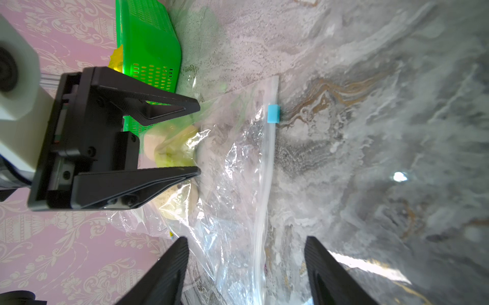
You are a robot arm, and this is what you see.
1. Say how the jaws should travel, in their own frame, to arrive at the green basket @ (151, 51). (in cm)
Left: 16.4cm, up: 9.8cm and forward: 27.3cm
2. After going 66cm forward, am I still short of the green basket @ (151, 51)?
No
